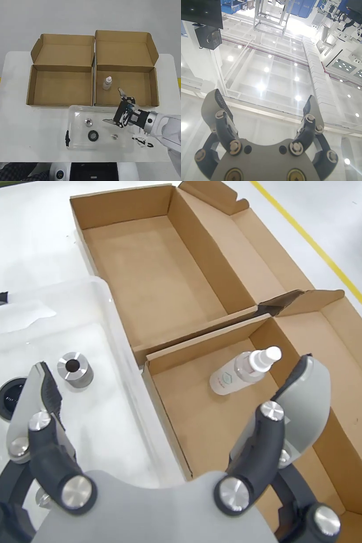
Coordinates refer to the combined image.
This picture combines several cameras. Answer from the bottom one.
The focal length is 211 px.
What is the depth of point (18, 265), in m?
0.372
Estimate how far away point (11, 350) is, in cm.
31.2
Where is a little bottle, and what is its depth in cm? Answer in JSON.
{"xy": [242, 370], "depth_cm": 24.4}
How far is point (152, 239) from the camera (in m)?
0.436
